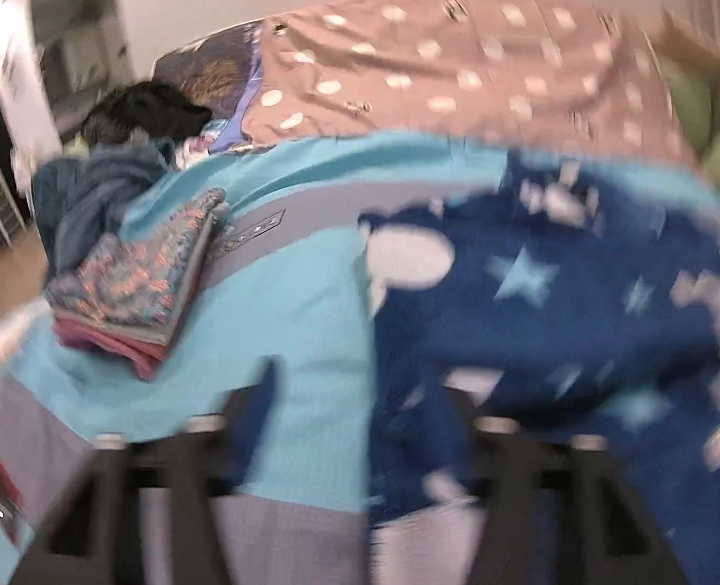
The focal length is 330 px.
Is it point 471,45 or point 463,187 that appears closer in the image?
point 463,187

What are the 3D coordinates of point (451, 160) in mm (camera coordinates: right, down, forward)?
(181, -256, 588)

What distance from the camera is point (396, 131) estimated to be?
0.60 m

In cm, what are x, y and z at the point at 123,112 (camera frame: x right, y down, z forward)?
(-76.5, -57.9, 73.6)

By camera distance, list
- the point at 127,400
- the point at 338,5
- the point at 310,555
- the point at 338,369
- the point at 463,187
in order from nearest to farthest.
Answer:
the point at 310,555, the point at 338,369, the point at 127,400, the point at 463,187, the point at 338,5

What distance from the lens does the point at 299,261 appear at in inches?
12.63

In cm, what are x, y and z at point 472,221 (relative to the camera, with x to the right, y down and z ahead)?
(9.8, -6.1, 26.9)

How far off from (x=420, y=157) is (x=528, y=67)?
59.3 cm

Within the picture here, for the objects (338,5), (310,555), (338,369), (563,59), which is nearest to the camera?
(310,555)

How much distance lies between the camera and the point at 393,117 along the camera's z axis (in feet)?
2.18

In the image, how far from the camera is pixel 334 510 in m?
0.14

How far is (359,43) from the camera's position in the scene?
0.81 metres

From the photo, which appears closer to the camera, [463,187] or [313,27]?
[463,187]

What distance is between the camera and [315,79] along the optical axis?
0.83 meters

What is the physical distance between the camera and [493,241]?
0.24 meters

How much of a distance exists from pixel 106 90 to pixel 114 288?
142.13 inches

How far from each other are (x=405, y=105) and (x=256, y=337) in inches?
26.82

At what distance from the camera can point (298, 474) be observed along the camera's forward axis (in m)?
0.16

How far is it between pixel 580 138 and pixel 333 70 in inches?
28.76

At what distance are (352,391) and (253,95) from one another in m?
1.03

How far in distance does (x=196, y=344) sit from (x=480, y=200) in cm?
32.1

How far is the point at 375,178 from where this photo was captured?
53.9 centimetres
